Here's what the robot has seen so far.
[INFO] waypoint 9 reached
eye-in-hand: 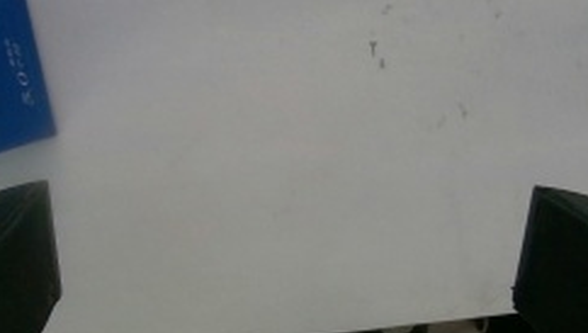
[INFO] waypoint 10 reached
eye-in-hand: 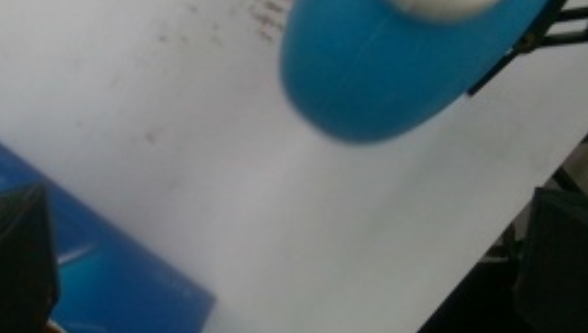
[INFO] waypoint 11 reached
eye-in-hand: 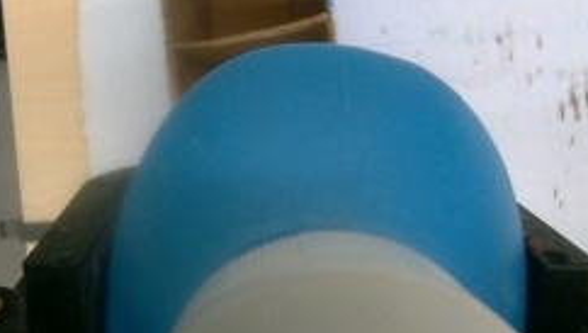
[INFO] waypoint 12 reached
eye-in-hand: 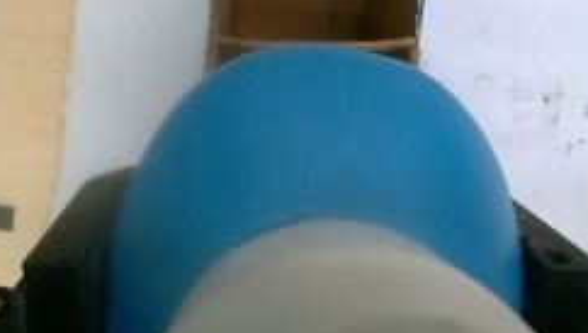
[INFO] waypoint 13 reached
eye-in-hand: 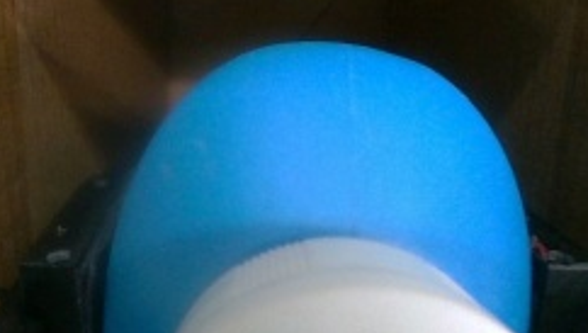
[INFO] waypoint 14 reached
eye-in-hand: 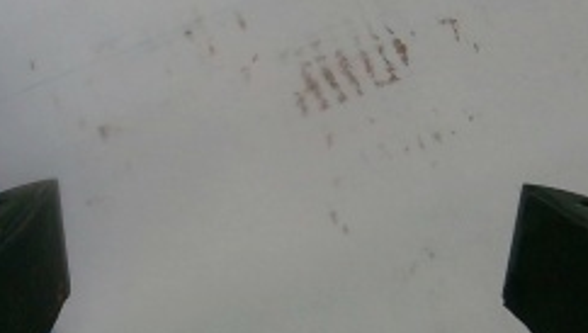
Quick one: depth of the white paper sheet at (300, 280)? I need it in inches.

Approximately 12.2 inches.

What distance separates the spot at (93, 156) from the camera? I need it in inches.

Approximately 11.7 inches.

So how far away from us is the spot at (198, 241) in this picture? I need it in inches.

Approximately 11.9 inches.

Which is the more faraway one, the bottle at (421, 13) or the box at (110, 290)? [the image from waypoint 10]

The box.

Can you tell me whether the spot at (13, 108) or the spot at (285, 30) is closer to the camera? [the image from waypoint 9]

The spot at (13, 108).

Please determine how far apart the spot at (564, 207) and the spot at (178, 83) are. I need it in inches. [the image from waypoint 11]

Approximately 13.6 inches.

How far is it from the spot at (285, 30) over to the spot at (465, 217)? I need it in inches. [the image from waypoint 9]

Approximately 5.7 inches.

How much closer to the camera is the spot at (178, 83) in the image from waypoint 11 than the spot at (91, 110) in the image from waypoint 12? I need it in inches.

3.4 inches.

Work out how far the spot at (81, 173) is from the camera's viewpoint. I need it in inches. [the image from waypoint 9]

Approximately 11.3 inches.

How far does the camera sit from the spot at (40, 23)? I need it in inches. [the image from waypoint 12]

Approximately 15.7 inches.

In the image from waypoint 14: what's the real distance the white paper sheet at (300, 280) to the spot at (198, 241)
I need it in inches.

Approximately 2.5 inches.

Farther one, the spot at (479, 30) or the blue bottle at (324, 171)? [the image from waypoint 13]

The spot at (479, 30).

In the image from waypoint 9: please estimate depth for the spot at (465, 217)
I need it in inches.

Approximately 12.2 inches.

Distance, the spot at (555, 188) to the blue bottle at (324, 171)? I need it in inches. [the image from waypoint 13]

Approximately 1.8 inches.

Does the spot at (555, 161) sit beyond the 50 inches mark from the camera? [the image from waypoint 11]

No.

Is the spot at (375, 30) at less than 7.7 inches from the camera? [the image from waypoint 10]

Yes.

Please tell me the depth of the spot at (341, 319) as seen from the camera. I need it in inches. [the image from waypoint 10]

Approximately 16.4 inches.

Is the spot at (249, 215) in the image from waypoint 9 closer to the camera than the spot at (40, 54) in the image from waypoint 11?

Yes.

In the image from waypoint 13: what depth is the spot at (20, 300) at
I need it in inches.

Approximately 2.5 inches.

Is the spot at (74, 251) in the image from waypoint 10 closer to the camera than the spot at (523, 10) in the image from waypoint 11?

Yes.

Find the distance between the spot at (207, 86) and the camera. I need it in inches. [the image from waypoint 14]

Approximately 12.0 inches.

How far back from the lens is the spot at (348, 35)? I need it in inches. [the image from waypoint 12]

Approximately 15.8 inches.

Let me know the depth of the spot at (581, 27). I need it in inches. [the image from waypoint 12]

Approximately 16.6 inches.

